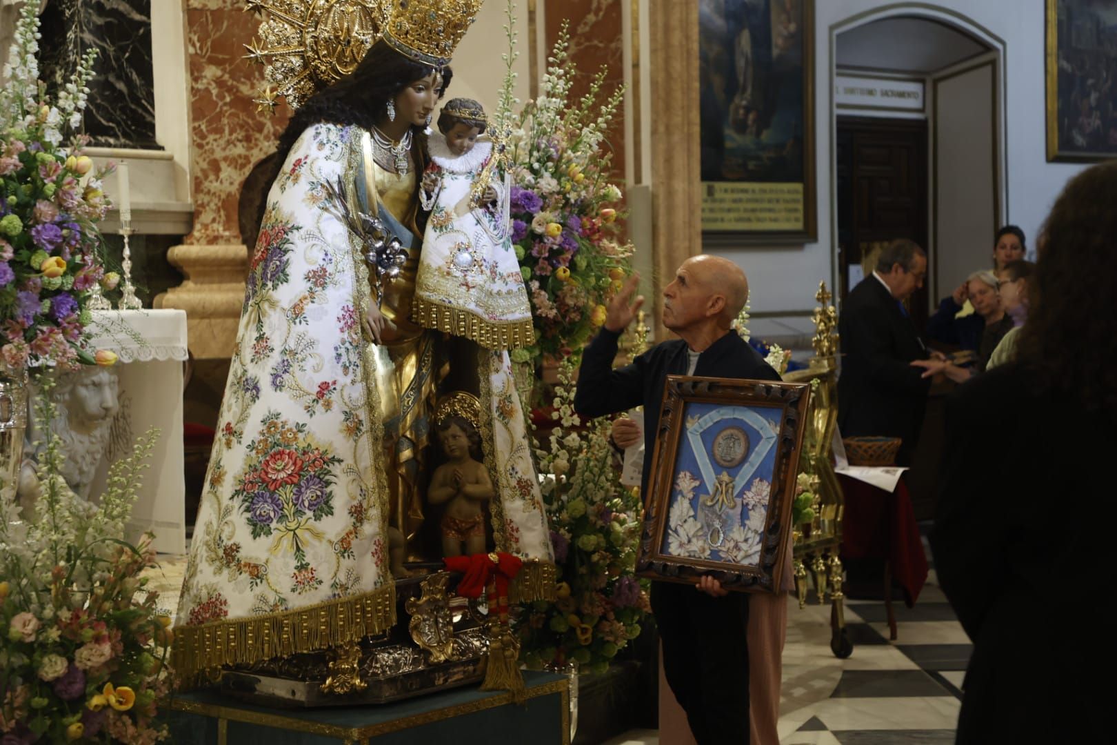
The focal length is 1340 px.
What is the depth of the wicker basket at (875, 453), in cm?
655.1
